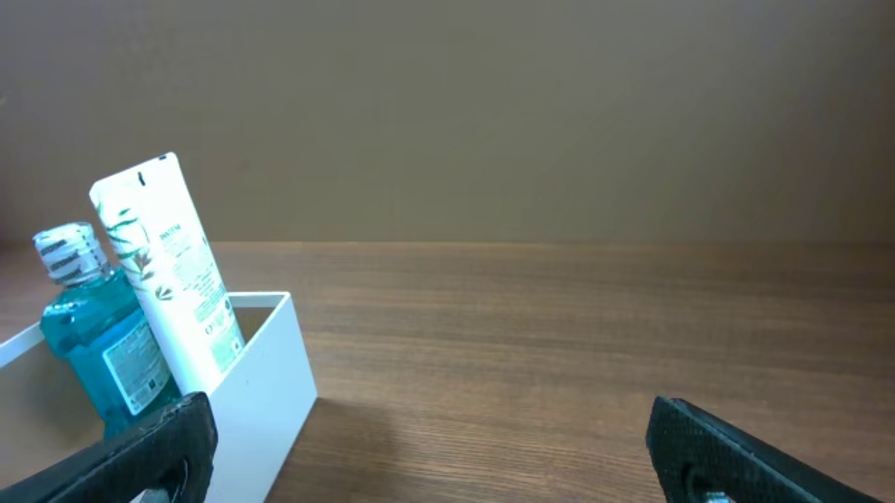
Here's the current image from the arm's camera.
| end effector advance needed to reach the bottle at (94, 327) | 16.6 centimeters |
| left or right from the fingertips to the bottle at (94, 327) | left |
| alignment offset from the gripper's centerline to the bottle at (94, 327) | left: 22.3 centimeters / down: 9.2 centimeters |
